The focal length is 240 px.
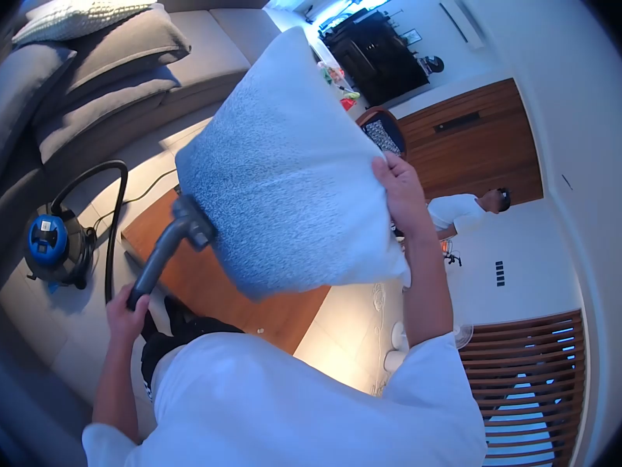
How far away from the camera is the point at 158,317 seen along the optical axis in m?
1.02

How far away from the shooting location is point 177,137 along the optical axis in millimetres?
1321

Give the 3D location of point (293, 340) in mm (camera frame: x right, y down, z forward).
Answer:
(-89, 559, 1164)

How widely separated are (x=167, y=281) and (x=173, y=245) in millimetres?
542

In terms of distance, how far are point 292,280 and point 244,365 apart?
16.4 centimetres

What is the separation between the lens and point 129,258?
98.9 cm

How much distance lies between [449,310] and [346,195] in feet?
0.87

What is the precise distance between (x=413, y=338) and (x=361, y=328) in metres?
2.04

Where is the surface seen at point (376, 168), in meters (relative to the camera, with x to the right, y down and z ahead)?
(0.092, -0.091, 0.317)

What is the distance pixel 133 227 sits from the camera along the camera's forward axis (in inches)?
28.98

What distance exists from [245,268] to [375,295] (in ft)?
7.77

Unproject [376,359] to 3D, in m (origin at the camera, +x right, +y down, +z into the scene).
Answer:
(0.735, 1.377, 2.300)

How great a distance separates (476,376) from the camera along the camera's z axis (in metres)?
2.17

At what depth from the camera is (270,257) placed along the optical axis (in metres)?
0.39

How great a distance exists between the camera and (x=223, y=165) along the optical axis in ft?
1.22

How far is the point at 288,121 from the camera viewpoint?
307mm

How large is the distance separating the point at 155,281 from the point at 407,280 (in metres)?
0.44

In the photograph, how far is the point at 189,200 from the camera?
41.2cm
